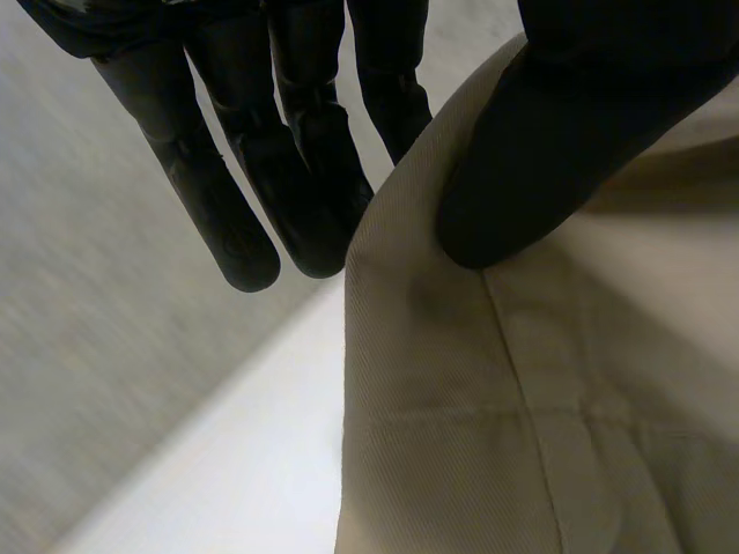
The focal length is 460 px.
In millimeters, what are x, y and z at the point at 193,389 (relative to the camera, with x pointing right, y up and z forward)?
(-214, -137, 551)

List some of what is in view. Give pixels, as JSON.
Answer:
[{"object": "cloth", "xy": [521, 405]}]

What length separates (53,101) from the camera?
1.567 feet

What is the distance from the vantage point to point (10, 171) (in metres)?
0.47

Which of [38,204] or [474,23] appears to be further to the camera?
[474,23]

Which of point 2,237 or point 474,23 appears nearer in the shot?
point 2,237

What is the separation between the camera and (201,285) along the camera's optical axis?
547 millimetres

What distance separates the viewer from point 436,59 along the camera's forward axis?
0.65 meters

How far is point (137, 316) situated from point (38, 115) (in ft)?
0.77

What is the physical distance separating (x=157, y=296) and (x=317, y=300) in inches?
7.51

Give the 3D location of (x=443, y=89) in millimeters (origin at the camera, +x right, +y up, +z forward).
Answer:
(108, 272, 659)

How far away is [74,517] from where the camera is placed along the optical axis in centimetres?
51.0

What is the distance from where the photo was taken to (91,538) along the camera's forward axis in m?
0.47

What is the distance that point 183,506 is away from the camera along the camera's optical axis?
0.39 meters

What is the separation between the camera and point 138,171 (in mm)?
513

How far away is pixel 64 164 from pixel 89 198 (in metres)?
0.04

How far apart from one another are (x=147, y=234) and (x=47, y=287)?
11.5 centimetres
